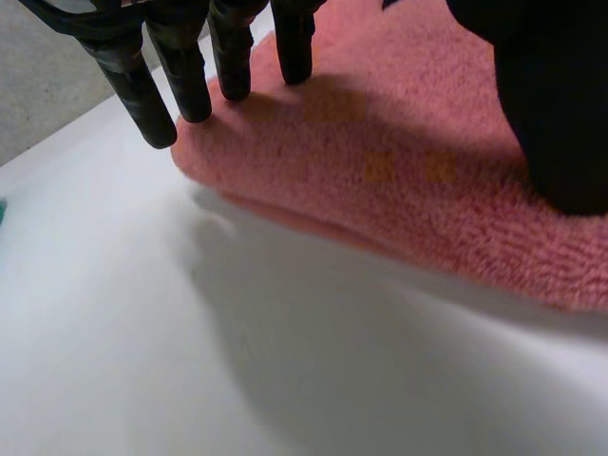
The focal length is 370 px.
### Estimate the distance that separates the surface at (71, 167) and the surface at (106, 85). (Unit: millimetres)
approximately 266 mm

### Is the distance from the camera to the surface at (43, 406) greater than the distance to the surface at (71, 167)? True or false?
false

### How far does the camera sit from the surface at (106, 85)? (Unit: millimetres)
approximately 559 mm

### How far from the camera would you say the surface at (4, 262) is? (Unit: millimetres)
approximately 259 mm

### The surface at (13, 329) — depth? (Unit: millimetres)
approximately 194 mm

### How much distance lies between the surface at (72, 196) and the surface at (89, 399), point to point? (Unit: millimetres)
approximately 210 mm

### Can you see whether the surface at (89, 399) or the surface at (72, 196) is farther from the camera?
the surface at (72, 196)

